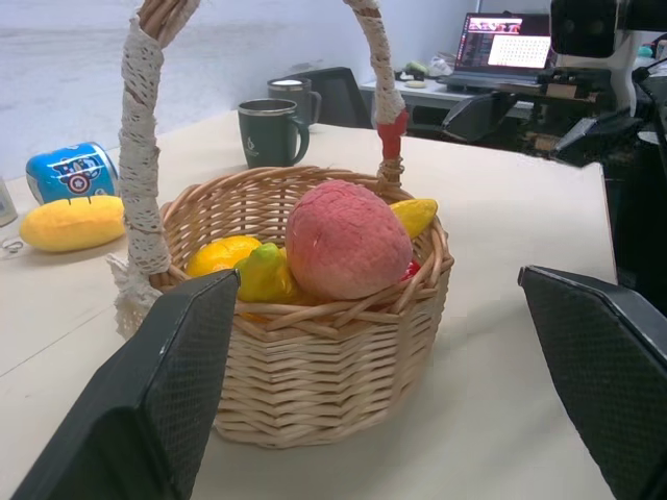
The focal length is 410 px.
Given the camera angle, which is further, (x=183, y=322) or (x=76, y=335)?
(x=76, y=335)

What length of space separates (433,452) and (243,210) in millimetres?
219

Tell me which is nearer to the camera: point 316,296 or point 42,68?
point 316,296

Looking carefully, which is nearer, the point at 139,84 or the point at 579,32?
the point at 139,84

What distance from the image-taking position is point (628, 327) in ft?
0.218

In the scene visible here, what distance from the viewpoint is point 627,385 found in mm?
65

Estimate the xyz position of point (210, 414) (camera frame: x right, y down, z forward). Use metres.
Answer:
(-0.024, 0.031, 0.078)

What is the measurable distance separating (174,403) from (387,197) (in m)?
0.274

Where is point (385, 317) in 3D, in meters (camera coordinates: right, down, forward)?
(0.024, 0.030, 0.189)

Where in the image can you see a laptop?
(505,47)

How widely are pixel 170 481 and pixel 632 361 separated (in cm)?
7.4

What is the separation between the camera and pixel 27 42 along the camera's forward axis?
1.898ft

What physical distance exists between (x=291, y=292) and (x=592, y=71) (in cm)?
22.9

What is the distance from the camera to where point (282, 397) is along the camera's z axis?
20.6 cm

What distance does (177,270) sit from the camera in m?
0.202

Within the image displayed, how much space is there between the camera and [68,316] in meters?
0.324

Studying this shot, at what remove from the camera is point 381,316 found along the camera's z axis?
189mm

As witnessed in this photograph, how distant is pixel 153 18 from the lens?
6.22 inches
